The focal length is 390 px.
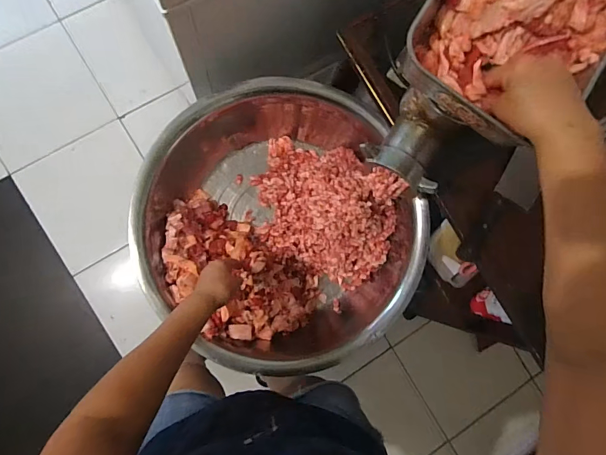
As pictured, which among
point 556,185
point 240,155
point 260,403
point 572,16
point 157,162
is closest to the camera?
point 556,185

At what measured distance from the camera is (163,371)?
18.30 inches

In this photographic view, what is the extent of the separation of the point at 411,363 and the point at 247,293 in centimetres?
81.2

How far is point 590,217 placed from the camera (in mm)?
340

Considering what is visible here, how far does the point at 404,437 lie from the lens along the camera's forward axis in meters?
1.414

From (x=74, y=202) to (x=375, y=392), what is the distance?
48.85 inches

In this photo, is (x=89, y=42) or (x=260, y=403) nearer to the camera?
(x=260, y=403)

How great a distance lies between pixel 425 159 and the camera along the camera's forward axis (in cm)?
54.9

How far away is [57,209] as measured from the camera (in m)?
1.260

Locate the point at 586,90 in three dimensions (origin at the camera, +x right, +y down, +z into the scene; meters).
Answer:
(0.312, -0.151, 0.426)

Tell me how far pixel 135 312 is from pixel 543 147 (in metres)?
1.263

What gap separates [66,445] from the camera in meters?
0.348

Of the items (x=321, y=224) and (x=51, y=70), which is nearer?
(x=321, y=224)

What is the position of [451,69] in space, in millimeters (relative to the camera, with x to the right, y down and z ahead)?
(174, -185, 452)

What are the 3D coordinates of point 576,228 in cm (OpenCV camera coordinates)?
(24.5, 0.1, 34.7)

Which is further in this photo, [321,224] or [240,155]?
[240,155]

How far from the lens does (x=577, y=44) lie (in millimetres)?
443

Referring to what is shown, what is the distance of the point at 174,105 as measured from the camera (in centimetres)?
127.1

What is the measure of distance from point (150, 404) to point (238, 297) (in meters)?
0.406

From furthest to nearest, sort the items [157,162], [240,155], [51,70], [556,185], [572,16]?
[51,70], [240,155], [157,162], [572,16], [556,185]

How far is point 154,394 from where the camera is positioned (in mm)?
445

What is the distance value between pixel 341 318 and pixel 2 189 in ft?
3.800

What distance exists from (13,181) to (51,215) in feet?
0.532
